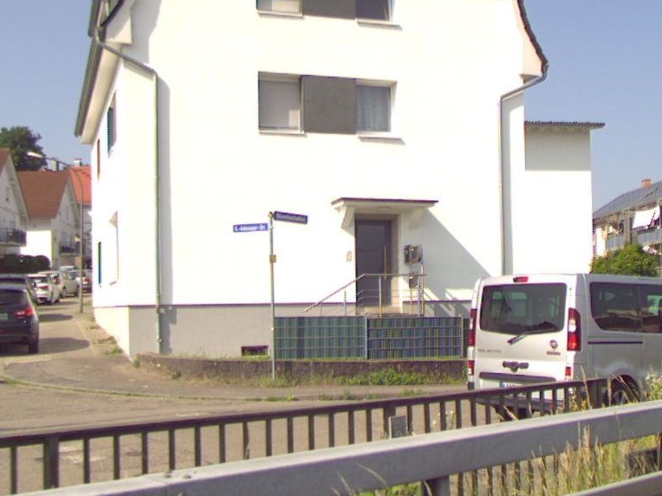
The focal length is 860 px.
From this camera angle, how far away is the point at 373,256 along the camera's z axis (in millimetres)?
24114

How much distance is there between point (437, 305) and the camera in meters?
21.9

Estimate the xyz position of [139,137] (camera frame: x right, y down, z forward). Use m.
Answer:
(-4.38, -2.43, 19.61)

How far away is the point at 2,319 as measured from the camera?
64.8 feet

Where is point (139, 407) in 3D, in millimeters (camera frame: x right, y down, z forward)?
(-2964, 2375, 13132)

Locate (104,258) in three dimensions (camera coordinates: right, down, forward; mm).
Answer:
(-6767, 312, 25426)

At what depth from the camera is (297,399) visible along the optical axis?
48.0 ft

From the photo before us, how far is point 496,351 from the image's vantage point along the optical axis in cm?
1092

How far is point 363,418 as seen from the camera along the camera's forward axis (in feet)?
39.7

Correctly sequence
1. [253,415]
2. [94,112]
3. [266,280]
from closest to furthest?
[253,415] → [266,280] → [94,112]

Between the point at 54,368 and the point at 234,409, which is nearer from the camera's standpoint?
the point at 234,409

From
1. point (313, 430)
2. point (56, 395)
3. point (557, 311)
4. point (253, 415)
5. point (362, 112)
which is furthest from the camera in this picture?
point (362, 112)

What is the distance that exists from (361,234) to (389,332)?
4.84 m

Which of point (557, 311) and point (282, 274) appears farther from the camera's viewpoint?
point (282, 274)

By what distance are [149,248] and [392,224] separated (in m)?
6.21

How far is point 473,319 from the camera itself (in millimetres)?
11352

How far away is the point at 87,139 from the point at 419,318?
57.2 feet

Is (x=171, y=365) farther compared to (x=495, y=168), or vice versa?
(x=495, y=168)

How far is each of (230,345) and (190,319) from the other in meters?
1.13

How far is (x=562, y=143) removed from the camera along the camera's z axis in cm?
4458

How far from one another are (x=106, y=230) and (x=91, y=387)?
10065mm

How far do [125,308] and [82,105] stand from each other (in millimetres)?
8822

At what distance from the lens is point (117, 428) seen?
11029 mm
